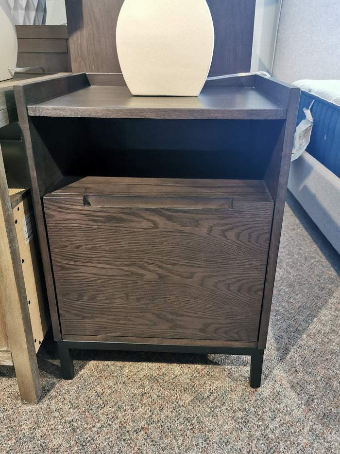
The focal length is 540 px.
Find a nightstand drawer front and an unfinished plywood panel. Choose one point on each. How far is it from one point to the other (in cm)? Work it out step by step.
Nightstand drawer front: pixel (159, 266), depth ≈ 114.2 cm
Unfinished plywood panel: pixel (29, 263), depth ≈ 116.4 cm
Offset across the image ≈ 28.0 cm
Depth offset = 116.4 - 114.2 = 2.2 cm
Total distance = √(offset across the image² + depth offset²) = √(28.0² + 2.2²) = 28.1 cm
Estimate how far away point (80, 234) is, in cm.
111.6
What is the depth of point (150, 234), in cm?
111.0
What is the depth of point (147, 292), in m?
1.167
